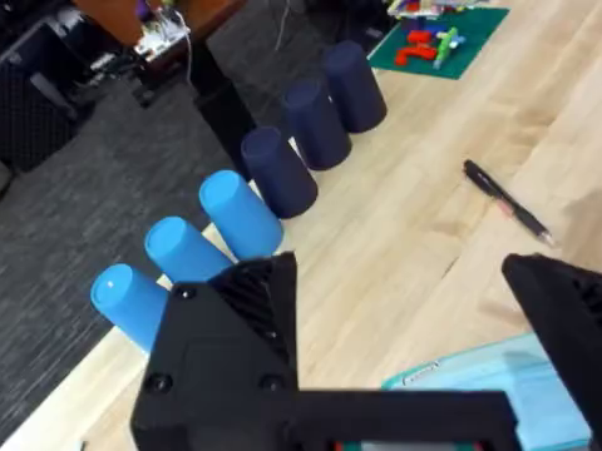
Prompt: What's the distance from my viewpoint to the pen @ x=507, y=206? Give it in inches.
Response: 19.2 in

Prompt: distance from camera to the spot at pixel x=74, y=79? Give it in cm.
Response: 316.8 cm

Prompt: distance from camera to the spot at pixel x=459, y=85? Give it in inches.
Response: 24.7 in

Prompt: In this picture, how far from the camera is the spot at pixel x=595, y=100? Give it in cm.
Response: 53.3 cm

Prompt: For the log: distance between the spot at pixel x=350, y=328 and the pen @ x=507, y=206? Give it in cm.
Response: 21.1 cm

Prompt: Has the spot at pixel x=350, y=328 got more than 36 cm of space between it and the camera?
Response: yes

